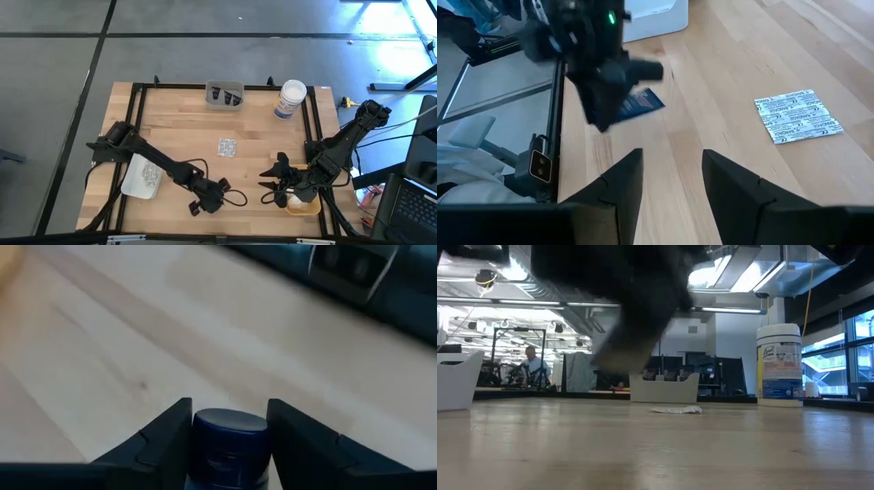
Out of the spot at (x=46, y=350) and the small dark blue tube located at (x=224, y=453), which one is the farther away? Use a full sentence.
Comparing the small dark blue tube located at (x=224, y=453) and the spot at (x=46, y=350), the more distant object is the spot at (x=46, y=350).

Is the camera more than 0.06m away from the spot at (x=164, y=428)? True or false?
true

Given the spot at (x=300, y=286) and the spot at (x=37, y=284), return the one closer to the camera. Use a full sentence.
Of the two, the spot at (x=300, y=286) and the spot at (x=37, y=284), the one nearest the camera is the spot at (x=300, y=286).

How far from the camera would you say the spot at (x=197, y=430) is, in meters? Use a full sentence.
In camera coordinates, the spot at (x=197, y=430) has a depth of 0.095m.

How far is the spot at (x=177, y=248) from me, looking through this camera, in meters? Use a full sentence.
The distance between the lens and the spot at (x=177, y=248) is 0.238m.

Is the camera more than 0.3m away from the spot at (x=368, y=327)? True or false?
false

